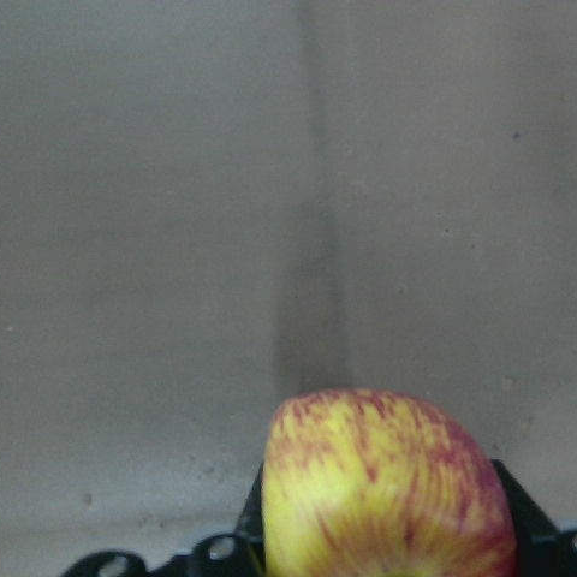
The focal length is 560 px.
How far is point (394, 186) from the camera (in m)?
0.177
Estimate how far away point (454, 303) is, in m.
0.177
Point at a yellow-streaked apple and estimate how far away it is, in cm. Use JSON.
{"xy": [381, 489], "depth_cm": 10.3}
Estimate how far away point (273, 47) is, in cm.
17.7
